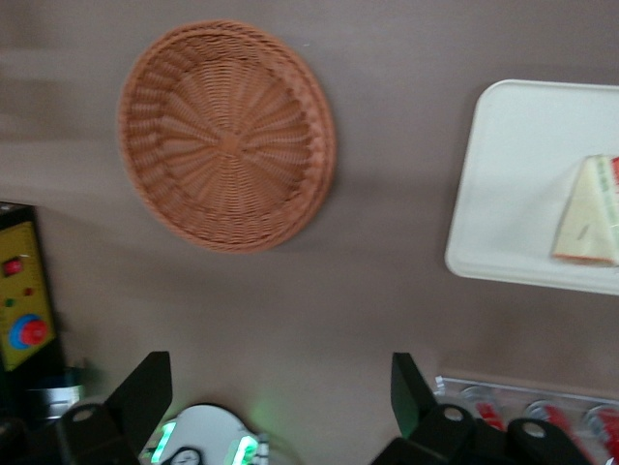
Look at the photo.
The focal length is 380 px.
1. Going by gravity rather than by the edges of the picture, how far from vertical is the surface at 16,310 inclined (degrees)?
1
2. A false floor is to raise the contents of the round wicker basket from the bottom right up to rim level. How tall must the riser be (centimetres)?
4.9
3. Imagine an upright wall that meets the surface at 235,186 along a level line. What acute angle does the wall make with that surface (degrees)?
89
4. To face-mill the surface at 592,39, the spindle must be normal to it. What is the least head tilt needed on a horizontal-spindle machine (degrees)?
90
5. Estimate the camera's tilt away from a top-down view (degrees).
21
